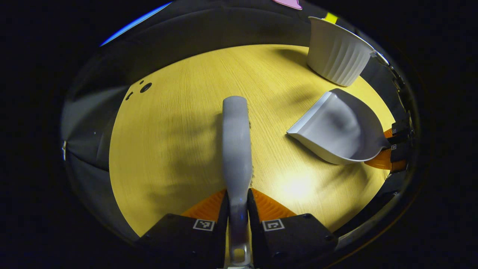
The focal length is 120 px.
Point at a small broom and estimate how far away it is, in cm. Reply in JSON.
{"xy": [236, 150], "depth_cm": 11.9}
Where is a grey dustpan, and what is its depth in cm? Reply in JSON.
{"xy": [338, 129], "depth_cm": 18.8}
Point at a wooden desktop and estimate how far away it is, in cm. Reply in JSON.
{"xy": [176, 123], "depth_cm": 20.8}
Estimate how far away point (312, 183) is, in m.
0.155
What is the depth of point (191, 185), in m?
0.162
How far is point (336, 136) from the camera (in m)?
0.182
